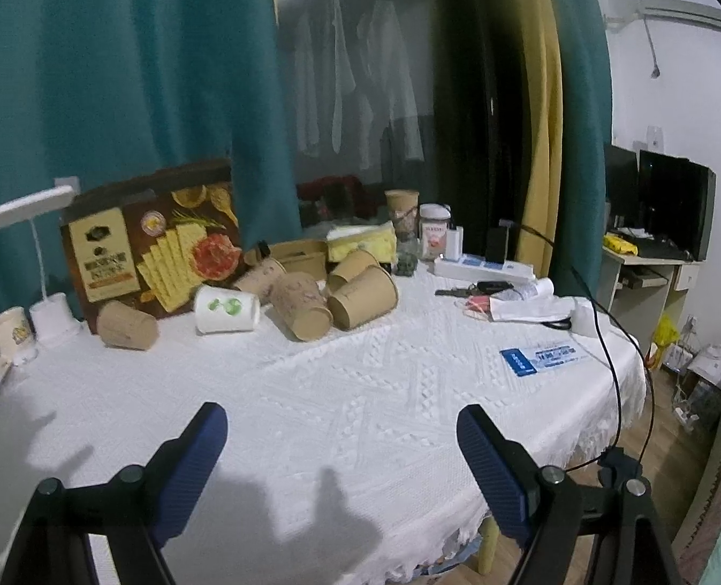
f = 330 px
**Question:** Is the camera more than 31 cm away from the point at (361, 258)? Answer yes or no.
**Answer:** Yes

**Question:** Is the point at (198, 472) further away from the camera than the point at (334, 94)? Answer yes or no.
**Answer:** No

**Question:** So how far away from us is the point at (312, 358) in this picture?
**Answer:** ~39.6 cm

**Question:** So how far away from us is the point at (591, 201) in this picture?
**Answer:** ~79.2 cm

